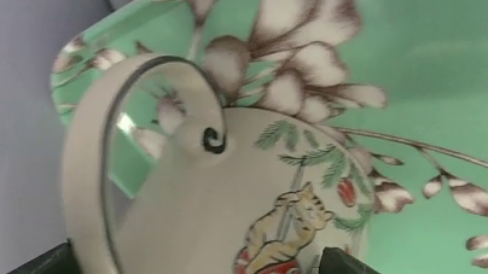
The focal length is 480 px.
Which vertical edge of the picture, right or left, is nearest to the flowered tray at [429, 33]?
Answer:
right
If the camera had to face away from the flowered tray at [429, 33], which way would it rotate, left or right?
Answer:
left
